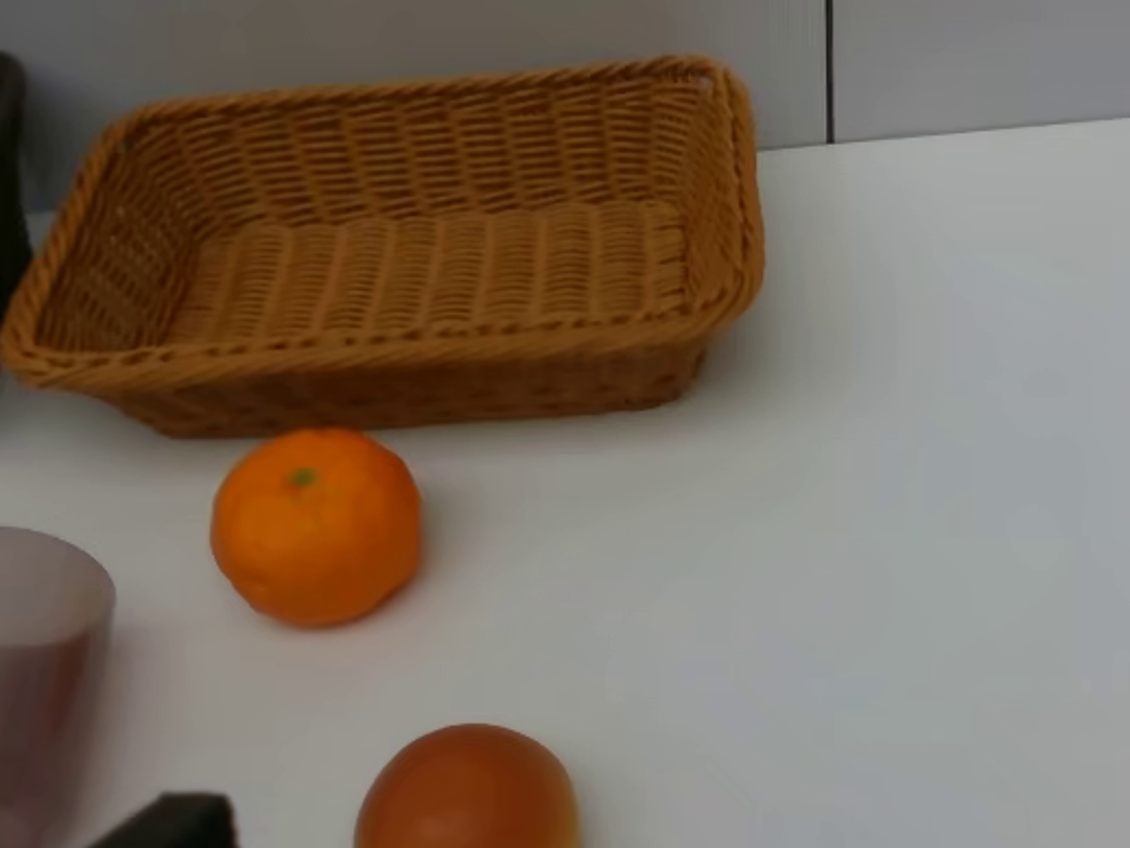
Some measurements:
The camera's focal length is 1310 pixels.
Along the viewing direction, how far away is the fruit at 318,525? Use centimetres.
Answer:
Roughly 43.7 centimetres
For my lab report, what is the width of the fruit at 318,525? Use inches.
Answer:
Roughly 2.7 inches
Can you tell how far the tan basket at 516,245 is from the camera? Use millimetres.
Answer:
Roughly 584 millimetres
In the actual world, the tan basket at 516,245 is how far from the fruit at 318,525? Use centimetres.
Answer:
Roughly 19.6 centimetres
